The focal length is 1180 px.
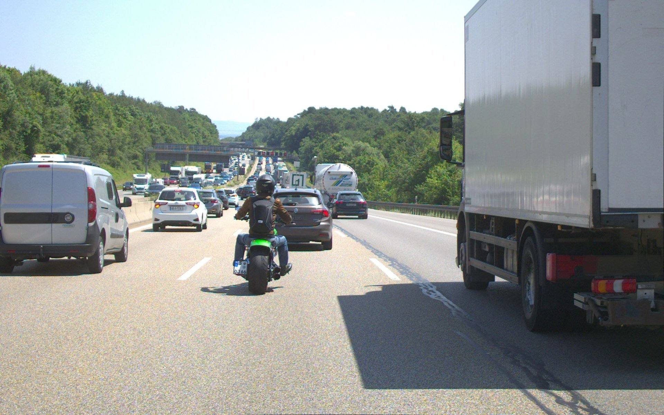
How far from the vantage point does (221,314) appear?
45.5 feet

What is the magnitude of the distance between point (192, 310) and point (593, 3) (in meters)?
6.62

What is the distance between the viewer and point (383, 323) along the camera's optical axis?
13.1m

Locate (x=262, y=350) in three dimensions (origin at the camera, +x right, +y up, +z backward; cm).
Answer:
(-62, -133, -1079)

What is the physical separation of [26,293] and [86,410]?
889cm

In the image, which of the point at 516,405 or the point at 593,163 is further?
the point at 593,163

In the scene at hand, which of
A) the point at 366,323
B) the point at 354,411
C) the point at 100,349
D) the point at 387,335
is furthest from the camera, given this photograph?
the point at 366,323

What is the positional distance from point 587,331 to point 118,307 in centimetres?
593

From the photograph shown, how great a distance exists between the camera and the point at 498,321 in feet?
43.9

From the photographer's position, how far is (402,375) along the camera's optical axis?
31.1 ft

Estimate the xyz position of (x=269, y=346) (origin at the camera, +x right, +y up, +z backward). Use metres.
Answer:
(-0.56, -1.33, -11.12)

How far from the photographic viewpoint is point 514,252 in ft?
50.0

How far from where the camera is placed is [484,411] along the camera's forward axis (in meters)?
8.03

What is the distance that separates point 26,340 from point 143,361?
1879 millimetres

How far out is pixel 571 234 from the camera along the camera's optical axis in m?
11.5

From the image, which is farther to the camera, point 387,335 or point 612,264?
point 387,335

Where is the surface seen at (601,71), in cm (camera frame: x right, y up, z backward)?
(214, 103, -932)

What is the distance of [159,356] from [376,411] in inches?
119

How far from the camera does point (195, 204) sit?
129 feet

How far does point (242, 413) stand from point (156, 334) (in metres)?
4.24

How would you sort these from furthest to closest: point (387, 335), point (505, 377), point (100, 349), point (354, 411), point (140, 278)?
point (140, 278) > point (387, 335) > point (100, 349) > point (505, 377) > point (354, 411)

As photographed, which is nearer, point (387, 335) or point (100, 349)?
point (100, 349)

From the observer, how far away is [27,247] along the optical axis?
19069 millimetres
